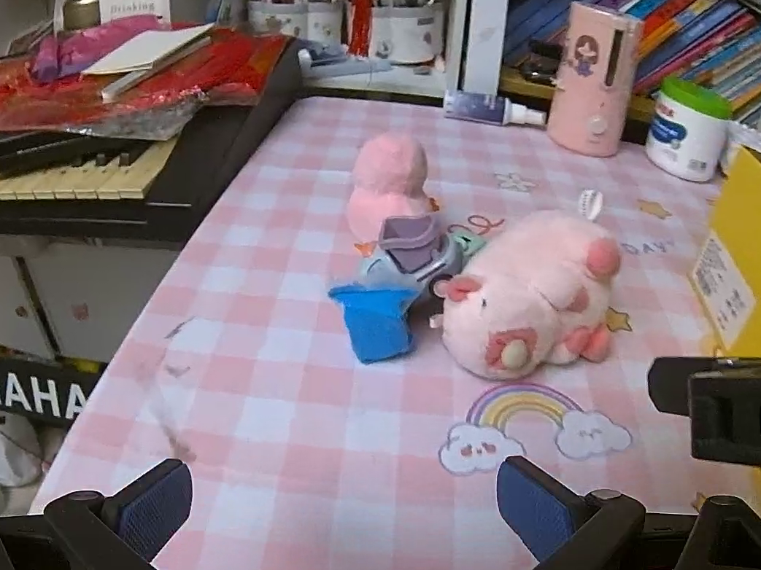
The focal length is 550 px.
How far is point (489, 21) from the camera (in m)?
0.53
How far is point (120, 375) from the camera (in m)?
0.28
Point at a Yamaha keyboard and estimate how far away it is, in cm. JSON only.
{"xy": [111, 187], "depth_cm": 41.6}
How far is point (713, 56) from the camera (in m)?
0.56
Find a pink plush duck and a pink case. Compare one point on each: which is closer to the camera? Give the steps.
Pink plush duck: pixel (390, 171), depth ≈ 31.6 cm
Pink case: pixel (597, 69), depth ≈ 47.3 cm
Comparison: 31.6 < 47.3
Closer: pink plush duck
